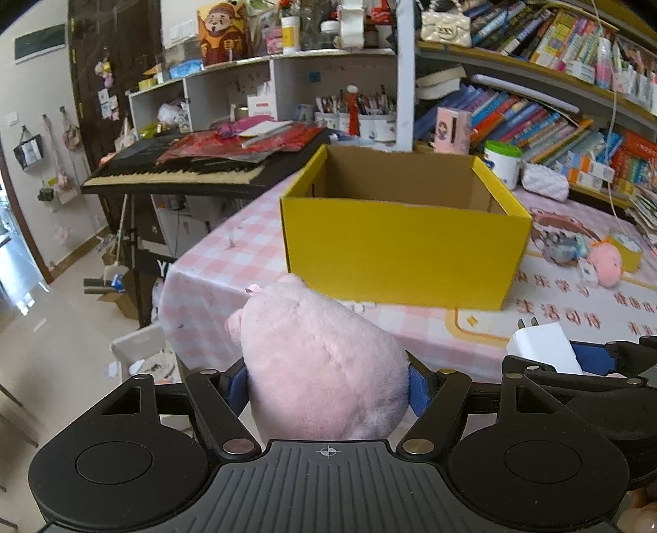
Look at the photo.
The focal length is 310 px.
**Question:** depth from camera for the soft pink plush pig toy located at (325, 365)
I need it in centimetres.
**Answer:** The z-distance from the camera to the soft pink plush pig toy located at (325, 365) is 10.7 cm.

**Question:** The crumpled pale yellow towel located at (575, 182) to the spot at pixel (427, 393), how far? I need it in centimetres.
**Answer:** I don't see a crumpled pale yellow towel.

**Question:** The spot at pixel (155, 47) or the spot at pixel (455, 46): which one is nearer the camera?
**Answer:** Looking at the spot at pixel (155, 47) and the spot at pixel (455, 46), what sits nearer the lens is the spot at pixel (455, 46).

**Question:** Depth of the spot at pixel (146, 285) from the viewer? I need it in centimetres.
**Answer:** The spot at pixel (146, 285) lies at roughly 126.9 cm from the camera.

